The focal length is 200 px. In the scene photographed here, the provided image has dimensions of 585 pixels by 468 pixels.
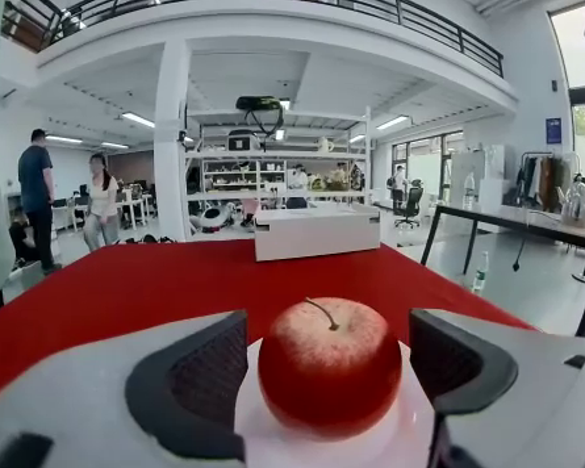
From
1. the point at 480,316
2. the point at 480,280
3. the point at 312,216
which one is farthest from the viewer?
the point at 480,280

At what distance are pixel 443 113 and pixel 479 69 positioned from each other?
210.2 centimetres

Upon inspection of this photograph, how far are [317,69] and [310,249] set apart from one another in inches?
125.97

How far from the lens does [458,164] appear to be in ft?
10.94

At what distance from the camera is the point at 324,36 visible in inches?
59.98

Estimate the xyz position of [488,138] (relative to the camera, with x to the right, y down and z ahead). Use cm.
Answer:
(414.5, -203.7, 269.6)

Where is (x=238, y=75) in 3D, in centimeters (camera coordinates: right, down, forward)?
(-101.3, -259.2, 276.4)

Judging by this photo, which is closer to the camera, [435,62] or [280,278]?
[280,278]

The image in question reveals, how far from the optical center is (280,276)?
0.32 metres

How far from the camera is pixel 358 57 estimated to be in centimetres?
172.2

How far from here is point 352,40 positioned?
154.2 centimetres

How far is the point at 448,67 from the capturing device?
1.65m

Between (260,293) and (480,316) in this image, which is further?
(260,293)

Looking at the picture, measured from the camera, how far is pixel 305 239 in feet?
1.21

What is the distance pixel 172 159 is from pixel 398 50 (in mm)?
2834

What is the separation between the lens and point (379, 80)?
255.3 centimetres

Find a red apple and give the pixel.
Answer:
[330, 366]

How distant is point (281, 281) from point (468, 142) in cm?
553.1
